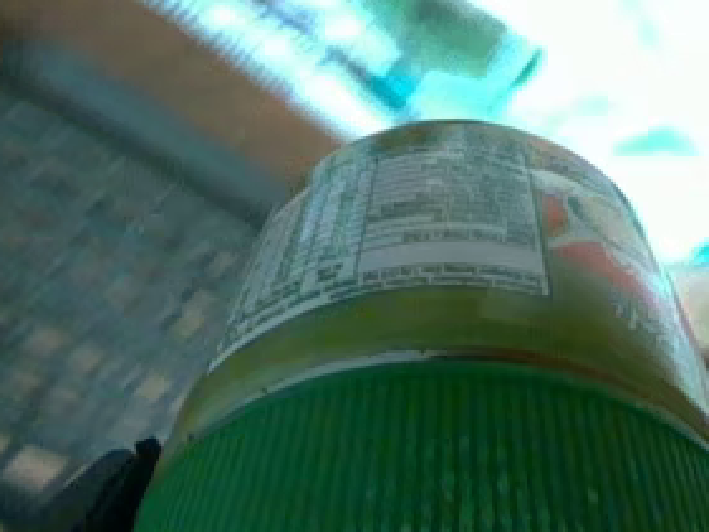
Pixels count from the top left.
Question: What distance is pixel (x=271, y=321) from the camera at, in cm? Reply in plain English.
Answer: The camera's distance to pixel (x=271, y=321) comes out to 8 centimetres.

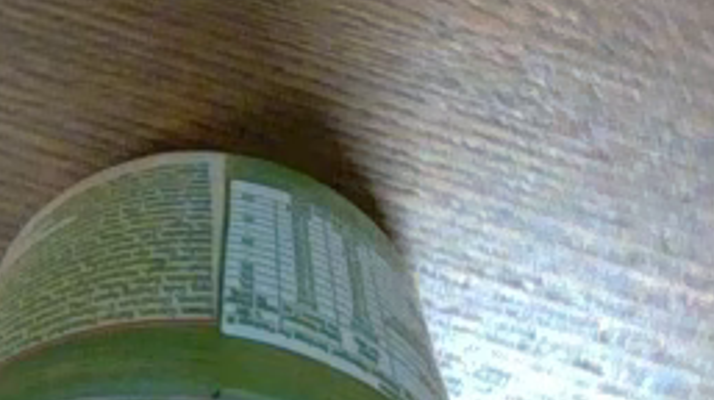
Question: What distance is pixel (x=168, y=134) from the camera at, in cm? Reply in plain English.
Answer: The camera's distance to pixel (x=168, y=134) comes out to 13 centimetres.

